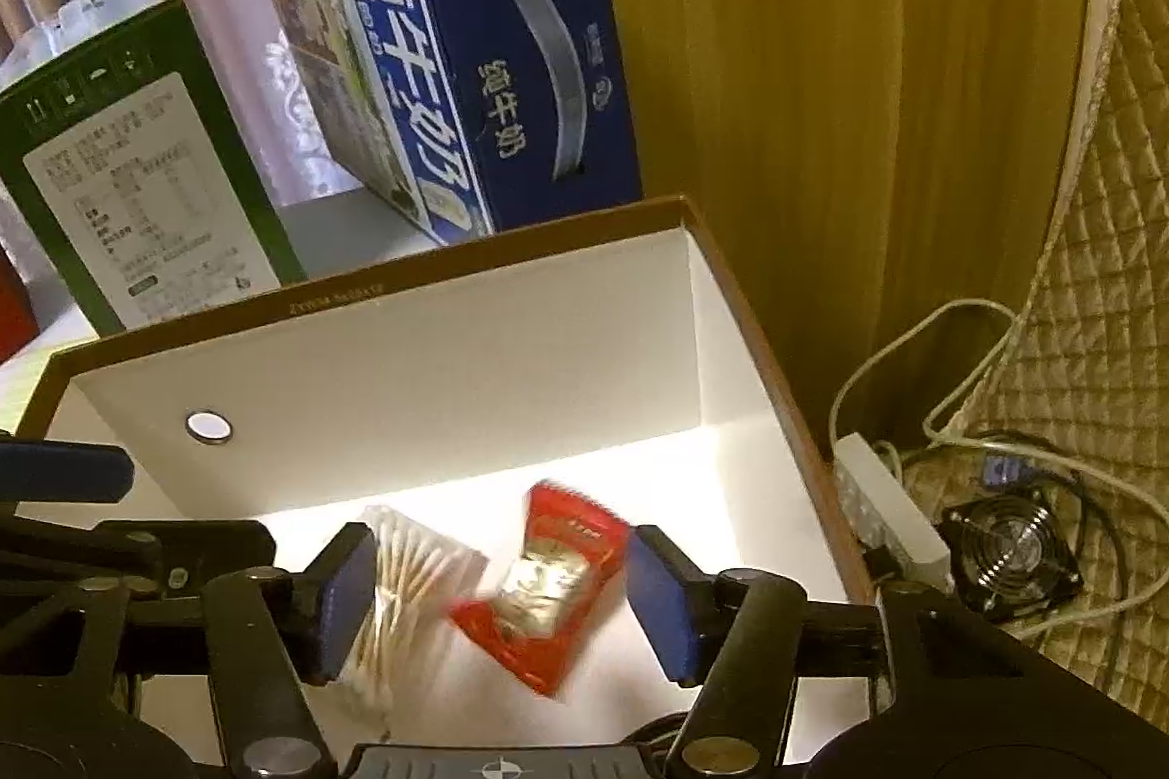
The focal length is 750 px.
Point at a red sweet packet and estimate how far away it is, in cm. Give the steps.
Pixel: (532, 623)
Edge pixels: (497, 659), (599, 506)
Apparent size = √((599 − 497)² + (659 − 506)²) = 184 px
Actual size ≈ 6.6 cm
Depth = focal length × actual size / apparent size = 750 × 6.6 / 184 = 26.9 cm
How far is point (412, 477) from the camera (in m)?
0.313
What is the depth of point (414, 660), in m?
0.256
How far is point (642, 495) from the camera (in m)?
0.292
